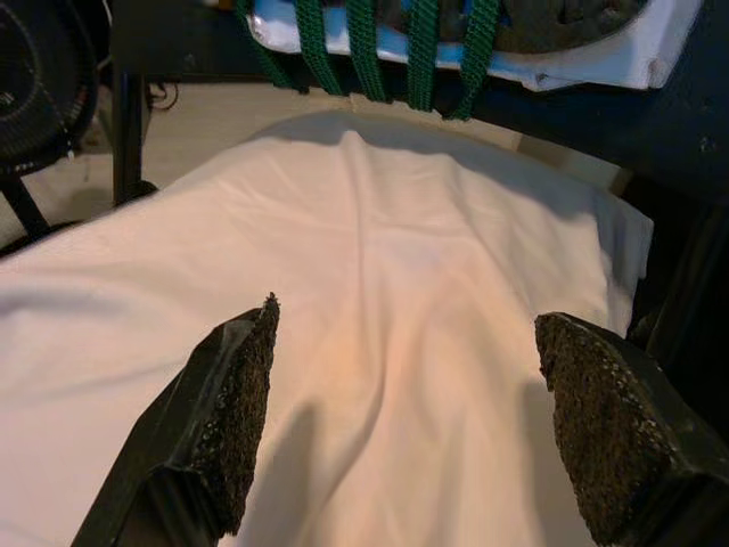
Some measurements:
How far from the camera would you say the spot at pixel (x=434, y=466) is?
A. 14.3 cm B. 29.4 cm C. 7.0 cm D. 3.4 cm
A. 14.3 cm
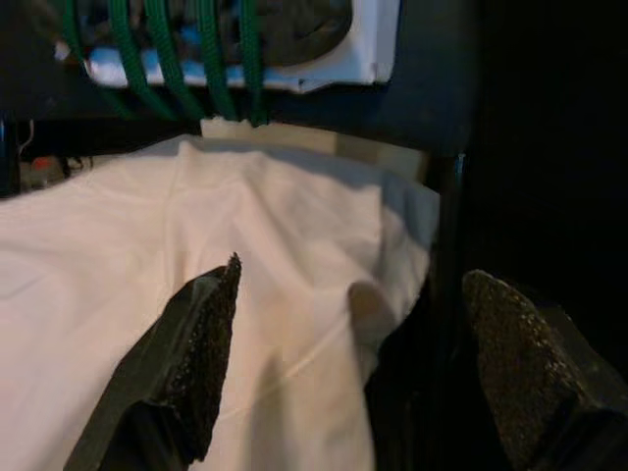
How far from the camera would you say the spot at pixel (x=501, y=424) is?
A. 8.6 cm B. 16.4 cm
A. 8.6 cm
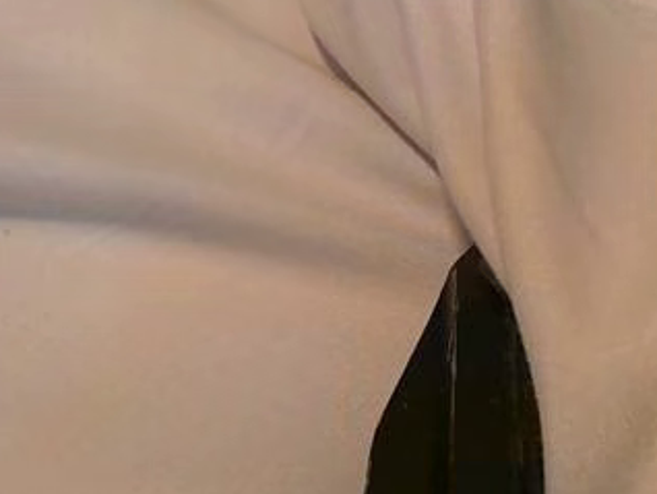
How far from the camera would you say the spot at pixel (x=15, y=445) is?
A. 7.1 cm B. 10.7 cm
B. 10.7 cm
